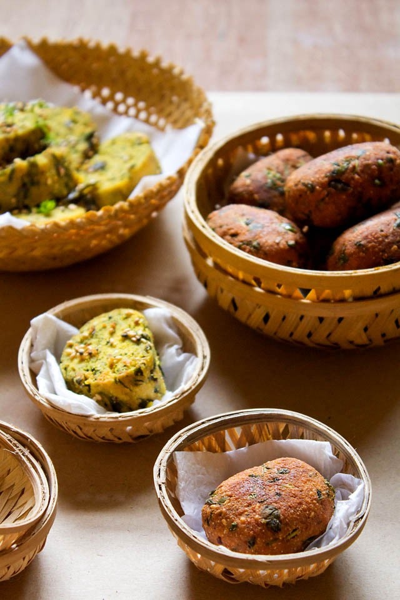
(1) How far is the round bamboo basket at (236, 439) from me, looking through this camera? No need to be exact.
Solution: Around 542 millimeters
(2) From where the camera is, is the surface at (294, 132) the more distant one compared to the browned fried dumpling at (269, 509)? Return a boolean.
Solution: True
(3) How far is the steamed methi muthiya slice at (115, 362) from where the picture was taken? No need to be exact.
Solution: Around 563 millimeters
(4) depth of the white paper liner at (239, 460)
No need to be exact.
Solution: Around 538 millimeters
